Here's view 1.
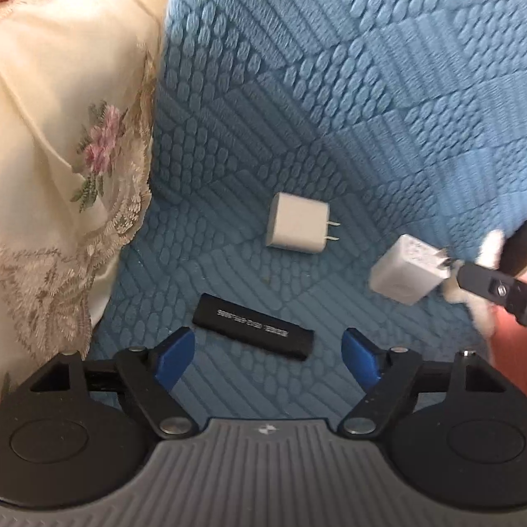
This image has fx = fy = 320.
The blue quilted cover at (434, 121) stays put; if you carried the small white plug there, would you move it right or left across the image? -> right
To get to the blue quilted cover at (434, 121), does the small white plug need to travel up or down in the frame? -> up
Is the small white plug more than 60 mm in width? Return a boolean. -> false
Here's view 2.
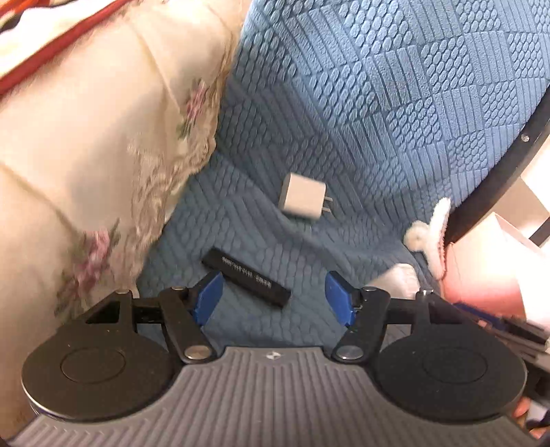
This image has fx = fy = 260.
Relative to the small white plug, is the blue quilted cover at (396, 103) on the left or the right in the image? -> right
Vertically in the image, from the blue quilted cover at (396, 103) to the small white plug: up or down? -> down
